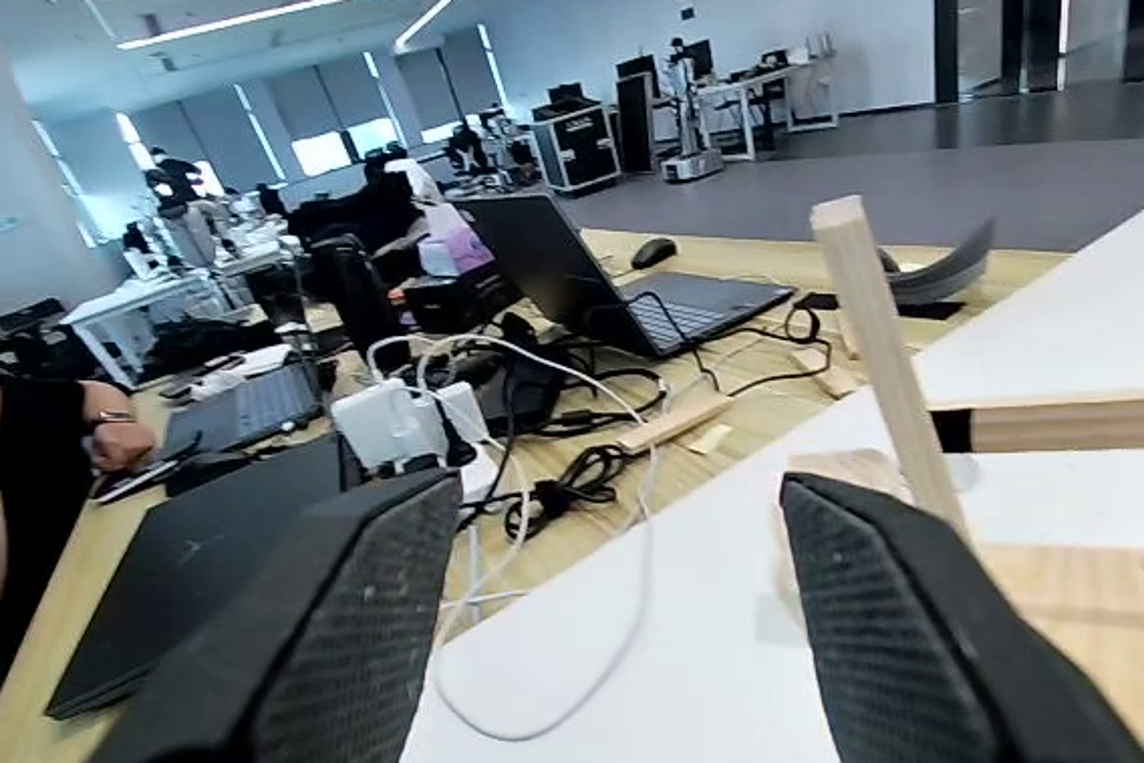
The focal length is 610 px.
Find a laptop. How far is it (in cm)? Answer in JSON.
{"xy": [198, 546], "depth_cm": 61.8}
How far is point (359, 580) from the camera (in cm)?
6.8
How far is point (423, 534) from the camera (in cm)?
8.7
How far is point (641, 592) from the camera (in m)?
0.43
